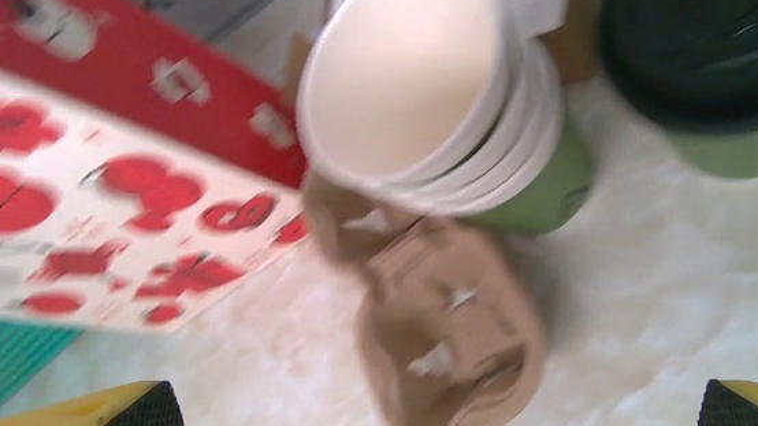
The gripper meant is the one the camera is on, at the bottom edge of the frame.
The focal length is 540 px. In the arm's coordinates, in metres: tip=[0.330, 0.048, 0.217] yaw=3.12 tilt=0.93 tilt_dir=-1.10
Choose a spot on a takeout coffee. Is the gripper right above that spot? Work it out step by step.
Takeout coffee: pixel (739, 8)
Going straight down, the gripper lands at: (668, 395)
Offset right in the picture ~ 0.059 m
Offset up in the picture ~ 0.116 m
Picture right, in the arm's axes = (cos(yaw), sin(yaw)) = (cos(3.12), sin(3.12)) = (-1.000, 0.022)
Picture up, in the arm's axes = (-sin(yaw), cos(yaw)) = (-0.022, -1.000)
Move = offset right * picture right + offset up * picture up = 0.059 * (-1.000, 0.022) + 0.116 * (-0.022, -1.000) = (-0.062, -0.115) m
New position = tip + move = (0.330, 0.048) + (-0.062, -0.115) = (0.268, -0.067) m
Length of the move = sqrt((-0.062)**2 + (-0.115)**2) = 0.131 m
Lined up (within 0.02 m)? 0.131 >= 0.02, so no
